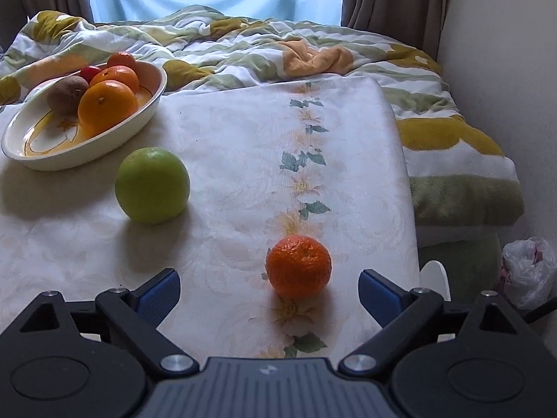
**Question:** Give me the width of the tangerine at x=298, y=265, please. Answer in a sentence.
**Answer:** My estimate is 0.035m.

**Question:** Can you measure the tangerine at x=298, y=265 to the green apple at x=152, y=188? Tell me briefly.
**Answer:** ~0.101m

**Question:** Which is at less depth: the bowl at x=38, y=138 or the tangerine at x=298, y=265? Answer in a sentence.
**Answer:** The tangerine is closer to the camera.

